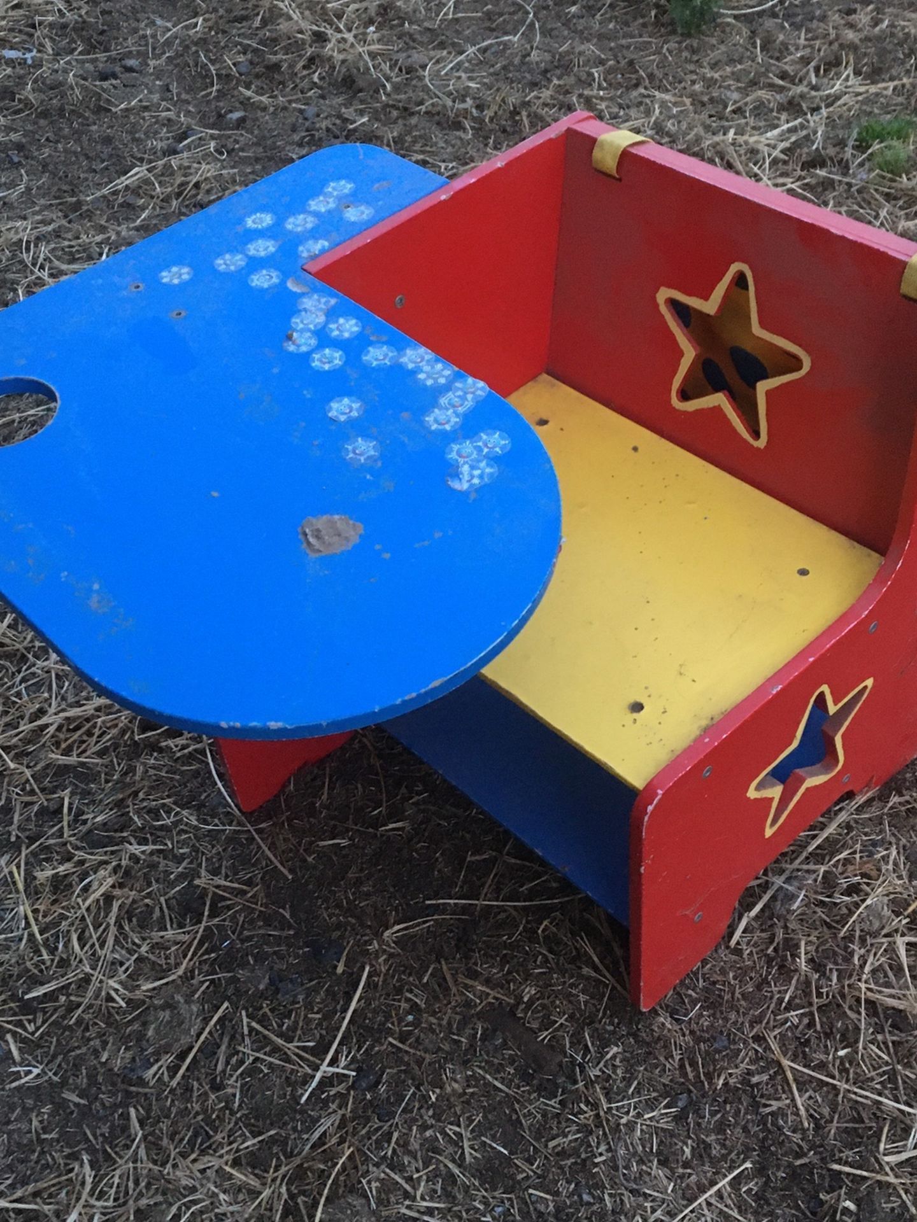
Could you tell me how far apart the blue painted panel under seat at (530, 785) and the yellow painted seat at (664, 590) really are (centimetres)? Digits only.
Answer: 15.8
What's the z-distance of the yellow-outlined star at (730, 353) from the camera (centimetres)? Digits only.
Answer: 120.0
Of the point at (374, 613) and the yellow painted seat at (664, 590), which sits deeper in the scene?
Answer: yellow painted seat at (664, 590)
